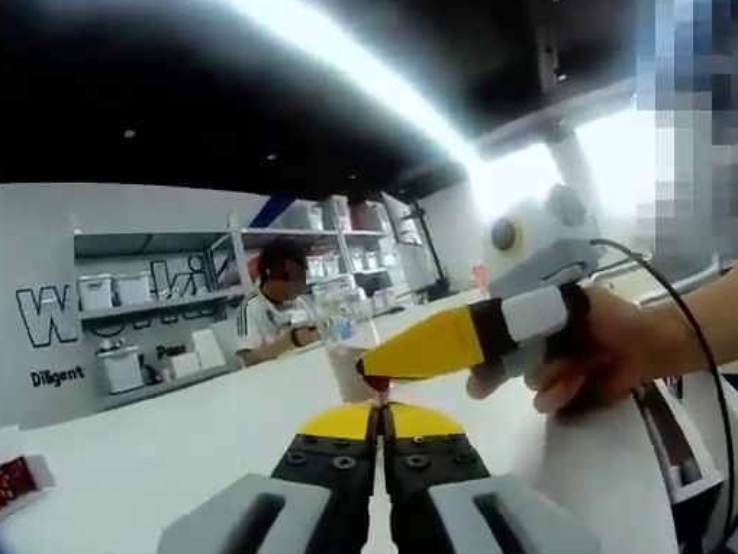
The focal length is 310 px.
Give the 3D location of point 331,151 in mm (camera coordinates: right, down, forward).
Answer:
(-482, -1527, 3525)

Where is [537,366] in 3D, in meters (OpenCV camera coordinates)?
(0.111, 0.061, 0.176)

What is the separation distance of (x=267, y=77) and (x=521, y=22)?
2302 millimetres

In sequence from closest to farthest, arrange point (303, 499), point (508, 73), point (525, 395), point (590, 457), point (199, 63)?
point (303, 499), point (590, 457), point (525, 395), point (199, 63), point (508, 73)

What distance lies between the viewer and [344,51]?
199.4 cm

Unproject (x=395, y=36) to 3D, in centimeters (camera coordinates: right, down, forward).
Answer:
(17.2, -195.4, 193.6)

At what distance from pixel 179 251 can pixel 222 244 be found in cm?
46.0

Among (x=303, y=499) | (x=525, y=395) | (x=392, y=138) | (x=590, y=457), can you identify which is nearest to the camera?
(x=303, y=499)

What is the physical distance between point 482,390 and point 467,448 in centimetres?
12.1

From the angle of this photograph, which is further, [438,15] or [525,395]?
[438,15]

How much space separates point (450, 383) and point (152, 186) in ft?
10.583

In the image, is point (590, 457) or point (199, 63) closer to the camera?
point (590, 457)

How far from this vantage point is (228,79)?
6.287 feet

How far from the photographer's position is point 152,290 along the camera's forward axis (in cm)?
221.2

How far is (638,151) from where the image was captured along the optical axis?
2.997 metres

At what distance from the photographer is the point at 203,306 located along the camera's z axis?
251.4 centimetres

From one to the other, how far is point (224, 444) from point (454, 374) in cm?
32.0

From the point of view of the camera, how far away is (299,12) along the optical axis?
58.23 inches

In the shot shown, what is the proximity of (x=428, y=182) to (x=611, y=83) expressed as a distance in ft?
11.405

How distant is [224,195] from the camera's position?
124.05 inches

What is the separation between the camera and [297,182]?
12.776 ft

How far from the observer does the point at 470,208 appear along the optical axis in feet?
15.276
